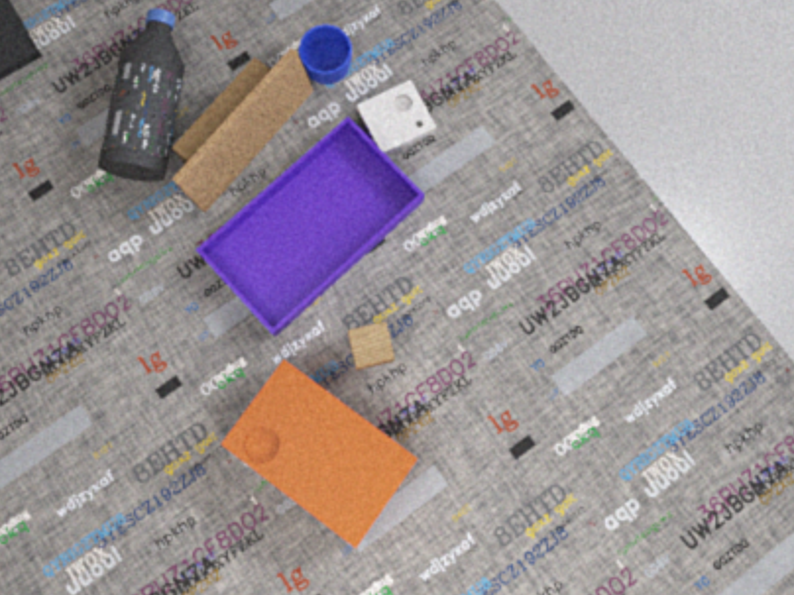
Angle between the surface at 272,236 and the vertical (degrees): 90 deg
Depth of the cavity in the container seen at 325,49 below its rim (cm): 4 centimeters
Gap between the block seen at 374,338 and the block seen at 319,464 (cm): 3 centimeters
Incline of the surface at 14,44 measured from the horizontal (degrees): 0 deg
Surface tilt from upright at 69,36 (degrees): 90 deg
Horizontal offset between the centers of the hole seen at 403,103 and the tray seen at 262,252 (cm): 17 centimeters
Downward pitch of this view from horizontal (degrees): 82 deg
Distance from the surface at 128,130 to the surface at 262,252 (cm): 18 centimeters
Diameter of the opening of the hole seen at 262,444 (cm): 3 centimeters
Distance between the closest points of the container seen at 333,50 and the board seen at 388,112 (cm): 4 centimeters
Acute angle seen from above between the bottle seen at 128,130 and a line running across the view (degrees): 84 deg
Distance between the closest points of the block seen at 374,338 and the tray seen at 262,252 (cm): 5 centimeters
